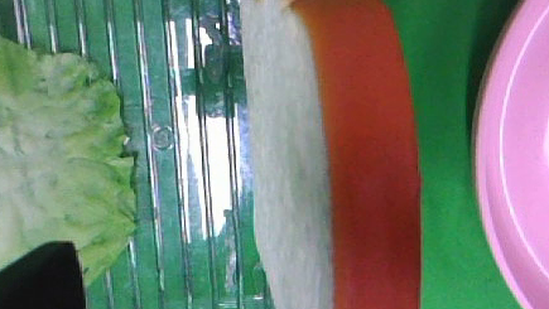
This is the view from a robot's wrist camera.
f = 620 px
Relative to the lettuce located at (x=27, y=165), does the gripper go toward or away from it when sliding slightly right in the camera's view? Away from.
If someone wants the gripper to touch the lettuce located at (x=27, y=165), which way, left or right, should they move it in the camera's view? Left.
